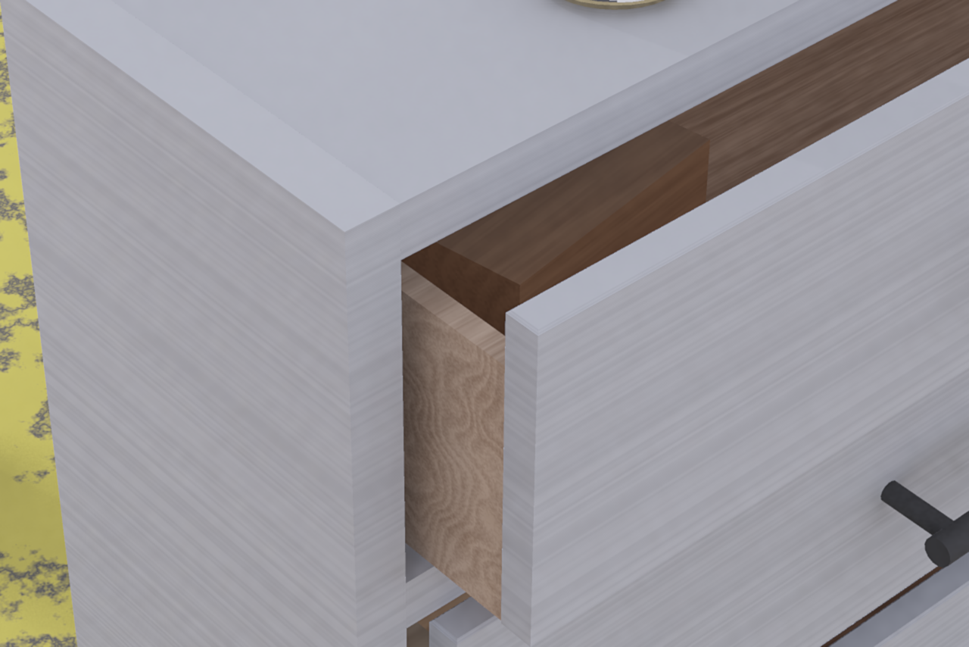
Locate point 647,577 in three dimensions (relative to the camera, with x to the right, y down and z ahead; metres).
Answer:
(0.049, 0.076, 0.844)

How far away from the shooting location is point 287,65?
0.745 m

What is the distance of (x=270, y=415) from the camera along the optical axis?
0.760 meters

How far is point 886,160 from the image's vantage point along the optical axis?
0.760 meters

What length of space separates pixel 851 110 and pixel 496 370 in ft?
0.923

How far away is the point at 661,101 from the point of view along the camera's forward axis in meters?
0.751

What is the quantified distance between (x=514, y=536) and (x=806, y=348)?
0.103m

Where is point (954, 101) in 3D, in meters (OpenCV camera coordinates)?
(0.129, -0.061, 0.770)

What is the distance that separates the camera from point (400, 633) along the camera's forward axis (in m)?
0.790

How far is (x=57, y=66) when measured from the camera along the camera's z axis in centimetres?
77.0

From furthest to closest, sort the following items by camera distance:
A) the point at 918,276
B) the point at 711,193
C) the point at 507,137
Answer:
the point at 711,193 → the point at 918,276 → the point at 507,137

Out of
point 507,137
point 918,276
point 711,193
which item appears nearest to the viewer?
point 507,137

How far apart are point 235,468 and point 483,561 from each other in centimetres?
7.9

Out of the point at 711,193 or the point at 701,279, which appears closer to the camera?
the point at 701,279

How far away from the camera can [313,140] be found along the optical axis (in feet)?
2.356

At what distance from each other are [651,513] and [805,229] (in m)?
0.089

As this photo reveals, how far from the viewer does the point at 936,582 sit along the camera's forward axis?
997 mm

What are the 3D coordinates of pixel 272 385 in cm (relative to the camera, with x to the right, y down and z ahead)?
(-5.7, 1.7, 75.2)

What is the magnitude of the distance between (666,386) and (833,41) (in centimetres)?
28.3

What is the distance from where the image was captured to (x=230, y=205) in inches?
28.62

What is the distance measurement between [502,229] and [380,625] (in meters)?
0.116

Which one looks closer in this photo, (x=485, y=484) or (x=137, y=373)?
(x=485, y=484)

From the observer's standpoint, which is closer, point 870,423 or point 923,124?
point 923,124
